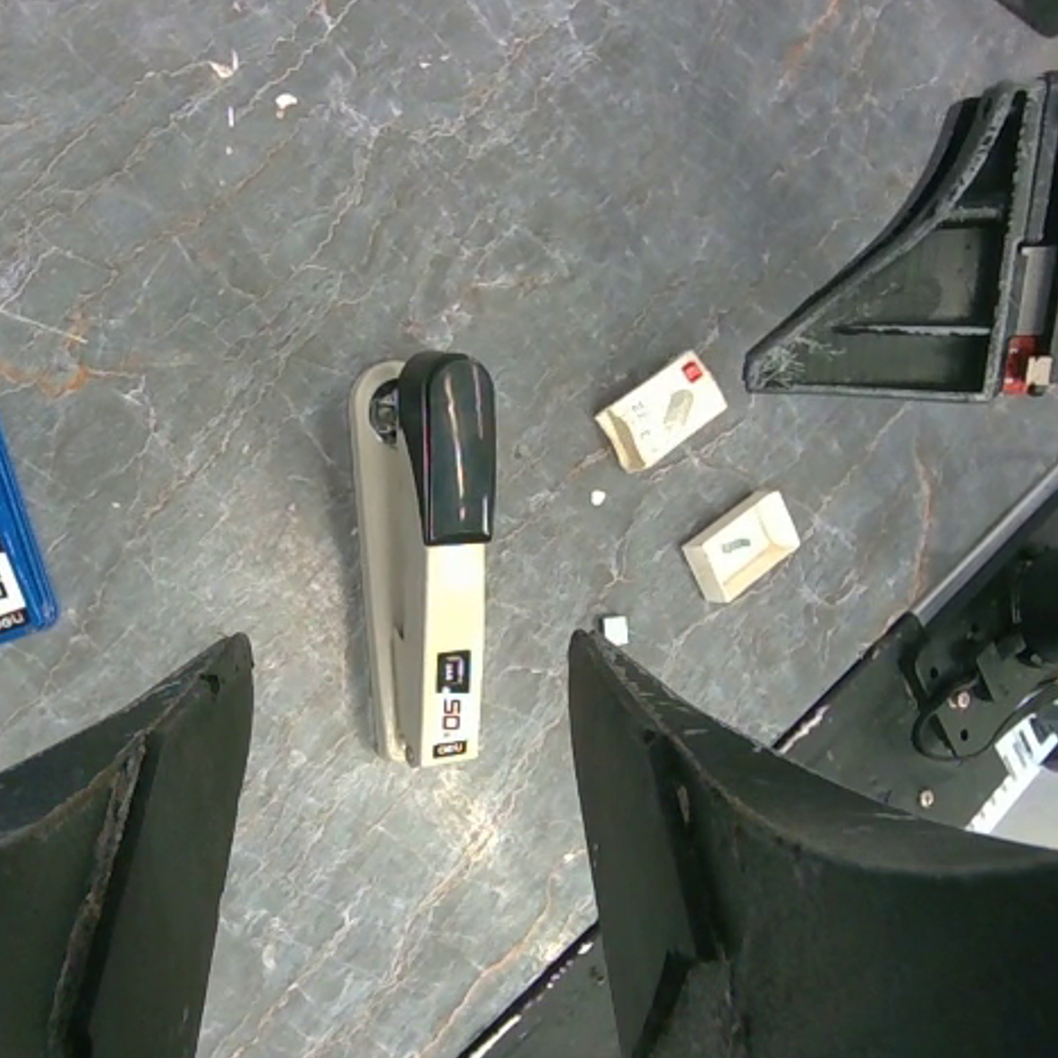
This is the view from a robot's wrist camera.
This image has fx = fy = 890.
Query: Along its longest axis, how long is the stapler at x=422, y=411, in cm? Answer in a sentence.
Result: The span of the stapler at x=422, y=411 along its longest direction is 14.3 cm.
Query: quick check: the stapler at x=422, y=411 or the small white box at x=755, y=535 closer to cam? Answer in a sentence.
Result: Of the stapler at x=422, y=411 and the small white box at x=755, y=535, the shallower in depth is the stapler.
